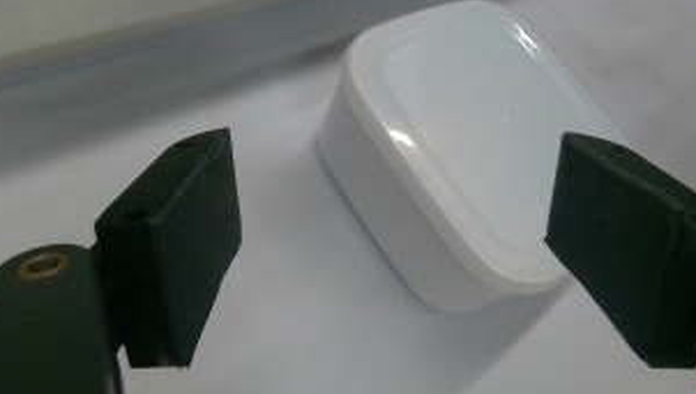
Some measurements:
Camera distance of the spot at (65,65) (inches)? 8.6in.
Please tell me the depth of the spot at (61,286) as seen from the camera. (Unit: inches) 2.7in.
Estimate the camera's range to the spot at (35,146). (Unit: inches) 7.9in.
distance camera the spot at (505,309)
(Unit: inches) 9.4in.
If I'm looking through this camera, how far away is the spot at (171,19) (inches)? 9.1in.
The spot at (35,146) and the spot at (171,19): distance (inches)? 3.2in.
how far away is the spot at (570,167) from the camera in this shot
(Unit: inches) 4.0in.
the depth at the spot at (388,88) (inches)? 7.4in.
